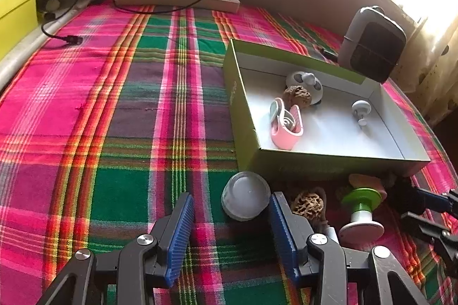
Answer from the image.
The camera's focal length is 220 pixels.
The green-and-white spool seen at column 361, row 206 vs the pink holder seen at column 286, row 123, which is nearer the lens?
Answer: The green-and-white spool.
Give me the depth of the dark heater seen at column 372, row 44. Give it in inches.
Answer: 11.1 in.
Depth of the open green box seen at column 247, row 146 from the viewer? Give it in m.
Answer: 0.139 m.
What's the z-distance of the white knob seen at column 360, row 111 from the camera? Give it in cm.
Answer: 23.2 cm.
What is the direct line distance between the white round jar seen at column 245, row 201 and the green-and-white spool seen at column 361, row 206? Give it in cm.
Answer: 8.6 cm.
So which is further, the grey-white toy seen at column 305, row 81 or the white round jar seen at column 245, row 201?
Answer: The grey-white toy.
